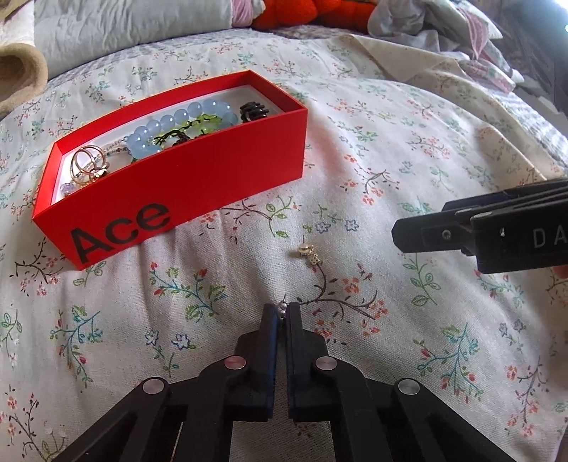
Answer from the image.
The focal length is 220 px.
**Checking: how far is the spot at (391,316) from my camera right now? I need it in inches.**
4.9 in

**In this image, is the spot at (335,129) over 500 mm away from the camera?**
no

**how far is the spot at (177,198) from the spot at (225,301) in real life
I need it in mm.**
67 mm

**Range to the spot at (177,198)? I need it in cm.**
14.5 cm

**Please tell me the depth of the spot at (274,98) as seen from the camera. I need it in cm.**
17.0 cm

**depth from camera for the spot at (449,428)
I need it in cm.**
4.3 cm

